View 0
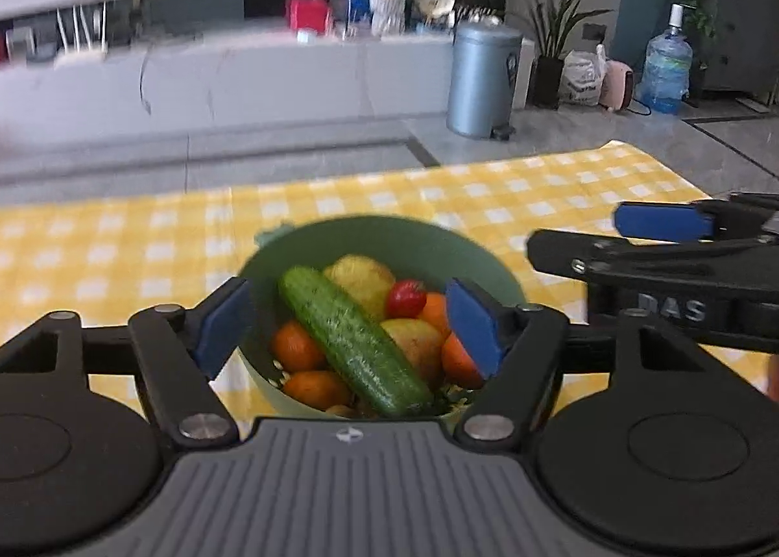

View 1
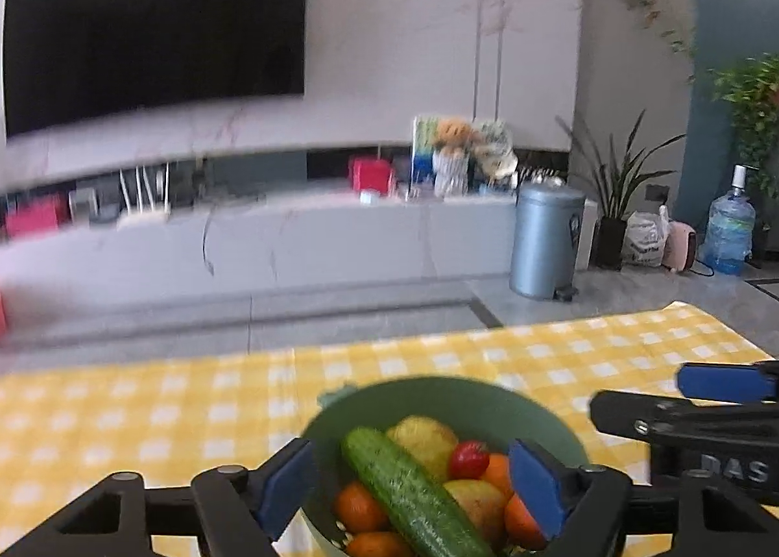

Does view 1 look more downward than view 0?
no
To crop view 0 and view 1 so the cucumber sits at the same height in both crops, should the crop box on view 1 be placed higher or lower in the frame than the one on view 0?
lower
